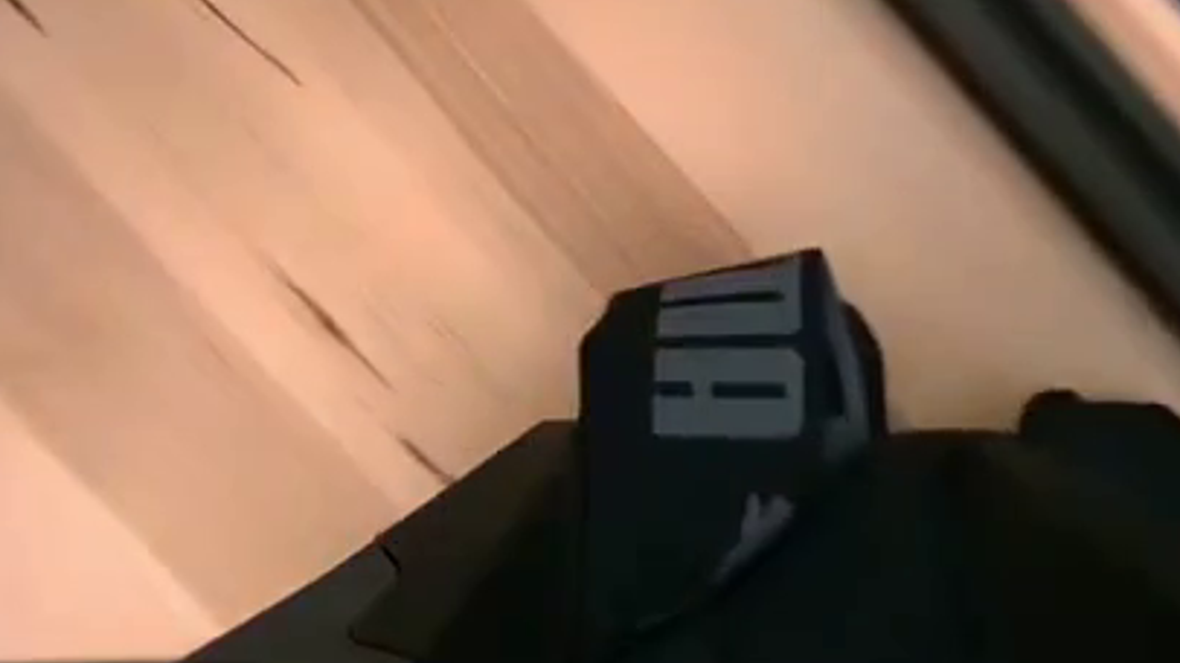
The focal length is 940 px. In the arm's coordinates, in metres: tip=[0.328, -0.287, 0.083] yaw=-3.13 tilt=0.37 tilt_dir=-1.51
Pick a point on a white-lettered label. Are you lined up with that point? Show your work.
White-lettered label: pixel (728, 394)
Spot straight below the gripper: (760, 426)
Offset right in the picture ≈ -0.005 m
Offset up in the picture ≈ 0.005 m
Picture right, in the arm's axes = (cos(yaw), sin(yaw)) = (cos(-3.13), sin(-3.13)) = (-1.000, -0.012)
Picture up, in the arm's axes = (-sin(yaw), cos(yaw)) = (0.012, -1.000)
Move = offset right × picture right + offset up × picture up = -0.005 × (-1.000, -0.012) + 0.005 × (0.012, -1.000) = (0.005, -0.005) m
Goal = tip + move = (0.328, -0.287) + (0.005, -0.005) = (0.333, -0.292) m
Distance to move = √(0.005² + (-0.005)²) = 0.007 m
Lined up (within 0.02 m)? 0.007 < 0.02, so yes
